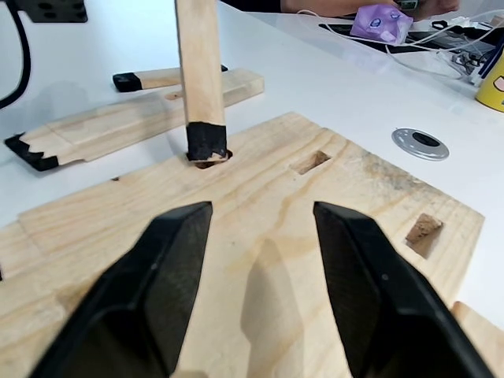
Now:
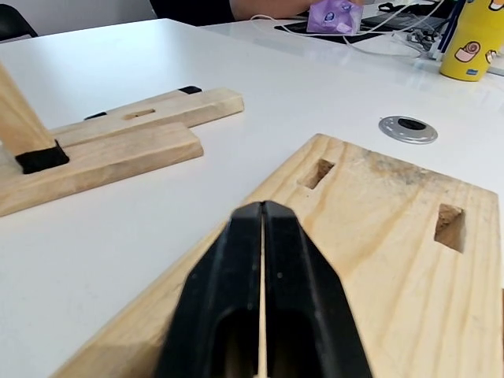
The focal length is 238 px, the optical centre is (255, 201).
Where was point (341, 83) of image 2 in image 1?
[368, 89]
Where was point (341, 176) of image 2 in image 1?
[333, 168]
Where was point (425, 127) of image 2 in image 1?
[439, 145]
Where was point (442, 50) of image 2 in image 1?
[482, 76]
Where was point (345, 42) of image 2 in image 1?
[386, 50]
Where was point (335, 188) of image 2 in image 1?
[323, 178]
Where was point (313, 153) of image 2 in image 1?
[313, 144]
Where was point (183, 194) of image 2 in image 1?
hidden
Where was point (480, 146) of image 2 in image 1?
[491, 175]
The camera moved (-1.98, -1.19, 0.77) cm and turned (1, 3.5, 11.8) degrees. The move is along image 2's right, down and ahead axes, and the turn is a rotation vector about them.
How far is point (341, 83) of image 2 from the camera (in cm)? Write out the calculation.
Match in image 1: (368, 89)
Lens distortion: small
Corrected for the turn = (368, 89) rotated by (-1, -3.5, -11.8) degrees = (326, 78)
Shift in x = 326 - 341 = -15 px
Pixels from centre = 326 - 255 = 71 px
Depth = (focal length · move right - pixels from centre · move ahead) / shift = (238 · (-1.98) - 71 · 0.77) / (-15) = (-471.24 - 54.67) / (-15) = -525.91 / (-15) = 35.1 cm
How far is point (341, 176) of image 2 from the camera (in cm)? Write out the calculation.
Match in image 1: (333, 168)
Lens distortion: small
Corrected for the turn = (333, 168) rotated by (-1, -3.5, -11.8) degrees = (309, 159)
Shift in x = 309 - 341 = -32 px
Pixels from centre = 309 - 255 = 54 px
Depth = (focal length · move right - pixels from centre · move ahead) / shift = (238 · (-1.98) - 54 · 0.77) / (-32) = (-471.24 - 41.58) / (-32) = -512.82 / (-32) = 16.0 cm
